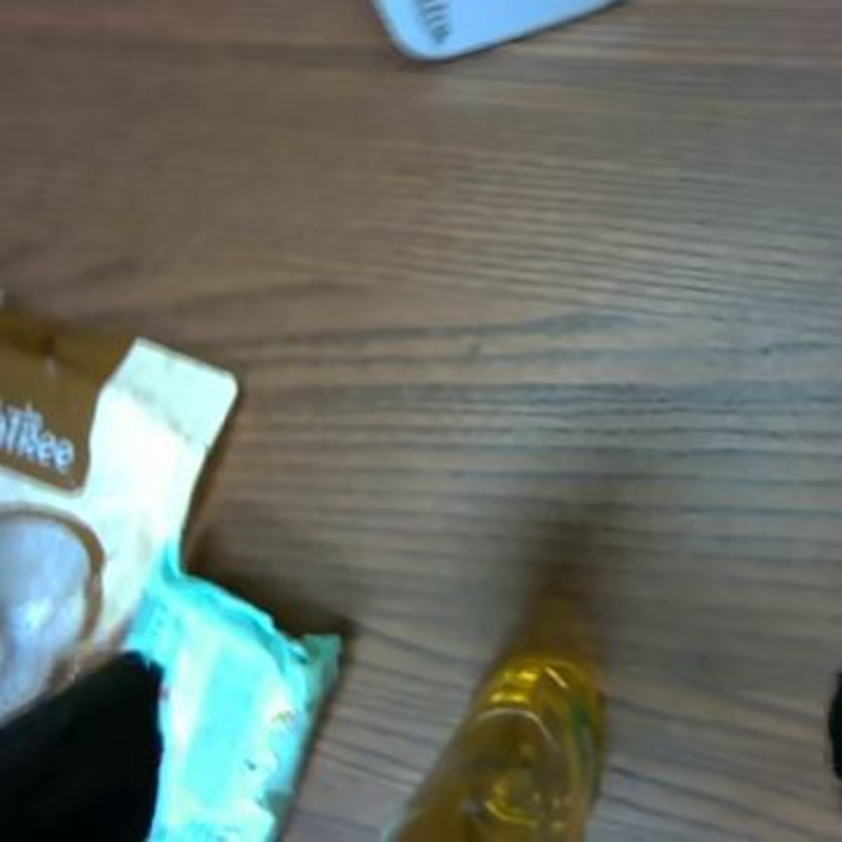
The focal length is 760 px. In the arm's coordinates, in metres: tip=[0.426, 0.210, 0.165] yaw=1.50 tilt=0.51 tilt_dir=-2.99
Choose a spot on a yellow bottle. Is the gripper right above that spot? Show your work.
Yellow bottle: at (553, 733)
Going straight down, the gripper lands at: (580, 551)
Offset right in the image ≈ -0.004 m
Offset up in the image ≈ -0.041 m
Image right, in the arm's axes = (cos(yaw), sin(yaw)) = (cos(1.50), sin(1.50)) = (0.071, 0.997)
Image up, in the arm's axes = (-sin(yaw), cos(yaw)) = (-0.997, 0.071)
Move = offset right × image right + offset up × image up = -0.004 × (0.071, 0.997) + (-0.041) × (-0.997, 0.071) = (0.041, -0.007) m
Goal = tip + move = (0.426, 0.210) + (0.041, -0.007) = (0.467, 0.203) m
Distance to move = √(0.041² + (-0.007)²) = 0.042 m
Lined up (within 0.02 m)? 0.042 ≥ 0.02, so no
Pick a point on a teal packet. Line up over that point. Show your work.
Teal packet: at (251, 677)
Going straight down, the gripper lands at: (580, 551)
Offset right in the image ≈ -0.103 m
Offset up in the image ≈ -0.039 m
Image right, in the arm's axes = (cos(yaw), sin(yaw)) = (cos(1.50), sin(1.50)) = (0.071, 0.997)
Image up, in the arm's axes = (-sin(yaw), cos(yaw)) = (-0.997, 0.071)
Move = offset right × image right + offset up × image up = -0.103 × (0.071, 0.997) + (-0.039) × (-0.997, 0.071) = (0.032, -0.105) m
Goal = tip + move = (0.426, 0.210) + (0.032, -0.105) = (0.458, 0.105) m
Distance to move = √(0.032² + (-0.105)²) = 0.110 m
Lined up to begin with (within 0.02 m)? 0.110 ≥ 0.02, so no
